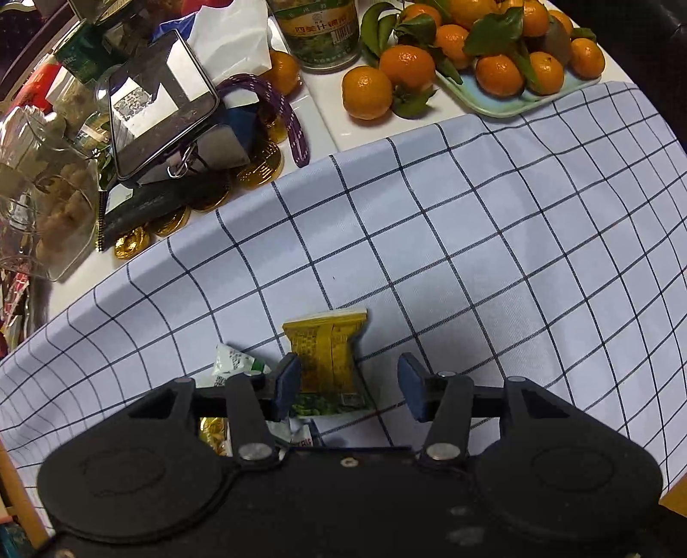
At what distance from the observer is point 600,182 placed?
0.639ft

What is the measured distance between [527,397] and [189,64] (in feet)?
0.855

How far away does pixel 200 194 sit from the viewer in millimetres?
219

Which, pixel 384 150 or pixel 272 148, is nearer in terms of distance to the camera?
pixel 384 150

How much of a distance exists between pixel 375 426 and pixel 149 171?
0.209 metres

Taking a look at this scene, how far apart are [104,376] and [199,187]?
0.194m

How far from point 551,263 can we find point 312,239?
0.168 m

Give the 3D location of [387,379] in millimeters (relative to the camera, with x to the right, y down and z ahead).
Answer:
(23, 61, 193)

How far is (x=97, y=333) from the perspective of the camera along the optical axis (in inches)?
8.05

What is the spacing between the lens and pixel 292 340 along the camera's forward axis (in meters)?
0.187

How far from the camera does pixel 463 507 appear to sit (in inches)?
1.61

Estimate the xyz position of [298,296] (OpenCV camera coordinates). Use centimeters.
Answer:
(-3.5, 1.0, 21.2)

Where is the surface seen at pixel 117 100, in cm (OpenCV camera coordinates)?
(-18.3, -14.3, 17.1)

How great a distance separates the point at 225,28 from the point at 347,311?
0.794ft

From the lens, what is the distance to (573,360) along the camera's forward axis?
6.93 inches

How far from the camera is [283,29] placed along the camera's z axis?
7.84 inches

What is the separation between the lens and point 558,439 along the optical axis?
0.052 metres

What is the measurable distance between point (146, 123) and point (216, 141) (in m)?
0.051

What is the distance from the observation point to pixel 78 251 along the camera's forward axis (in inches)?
9.49
